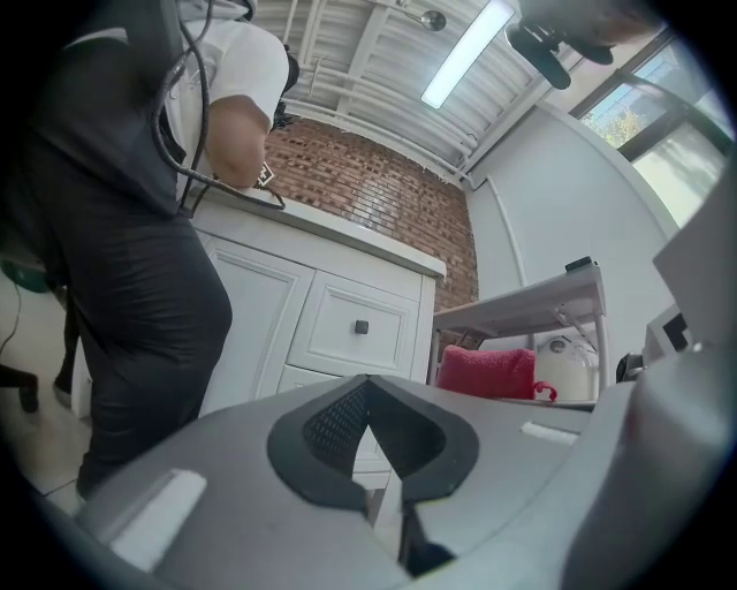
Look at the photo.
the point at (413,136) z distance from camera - 1.69 m
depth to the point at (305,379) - 0.32 m
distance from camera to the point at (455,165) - 1.81 m
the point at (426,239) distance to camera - 1.29 m
